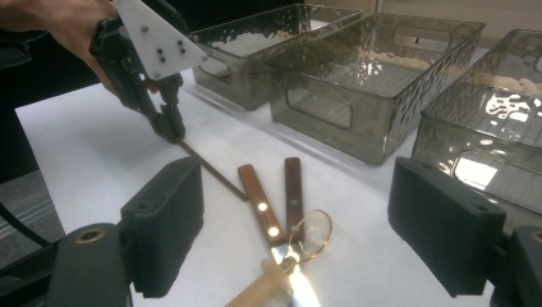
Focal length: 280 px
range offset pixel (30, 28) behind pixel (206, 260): 7 centimetres
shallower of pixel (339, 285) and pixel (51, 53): pixel (339, 285)
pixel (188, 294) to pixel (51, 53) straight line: 116 centimetres
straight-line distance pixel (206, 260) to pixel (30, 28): 30 centimetres
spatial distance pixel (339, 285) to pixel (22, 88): 129 centimetres
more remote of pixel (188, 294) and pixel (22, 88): pixel (22, 88)
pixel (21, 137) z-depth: 111 centimetres
